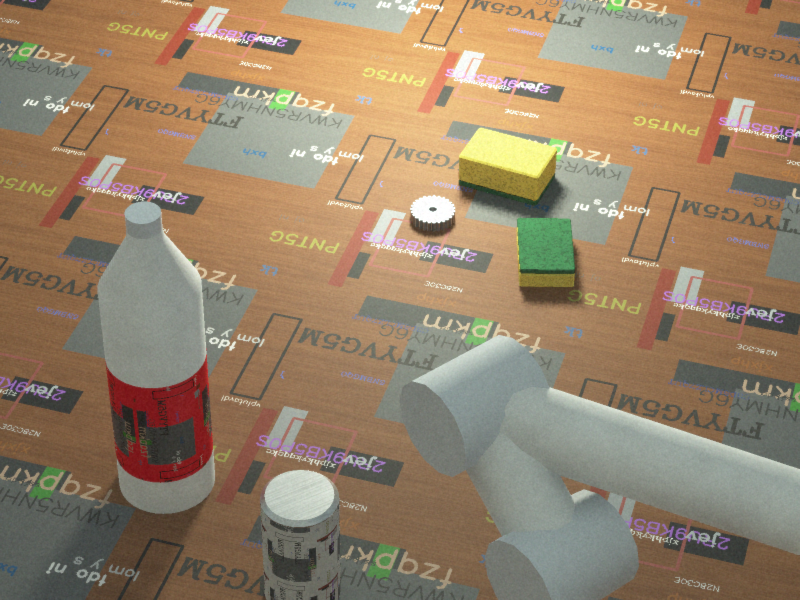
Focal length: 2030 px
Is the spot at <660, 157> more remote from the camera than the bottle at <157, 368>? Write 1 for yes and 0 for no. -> 1
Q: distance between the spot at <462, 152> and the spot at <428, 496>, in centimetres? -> About 48 cm apart.
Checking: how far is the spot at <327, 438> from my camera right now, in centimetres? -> Depth: 192 cm.
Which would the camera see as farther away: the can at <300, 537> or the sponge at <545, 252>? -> The sponge sits farther back.
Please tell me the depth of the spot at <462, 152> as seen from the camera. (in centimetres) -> Roughly 220 cm from the viewpoint.
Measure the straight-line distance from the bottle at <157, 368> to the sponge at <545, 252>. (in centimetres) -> It comes to 52 cm.
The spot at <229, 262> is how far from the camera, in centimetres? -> It's roughly 211 cm from the lens.
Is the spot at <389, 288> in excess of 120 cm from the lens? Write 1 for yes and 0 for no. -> 1
